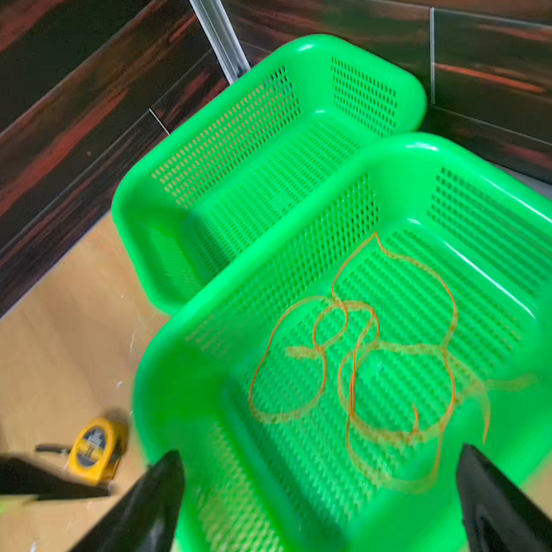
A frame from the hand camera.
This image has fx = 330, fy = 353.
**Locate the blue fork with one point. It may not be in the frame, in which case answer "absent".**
absent

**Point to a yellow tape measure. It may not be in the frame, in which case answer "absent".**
column 93, row 450

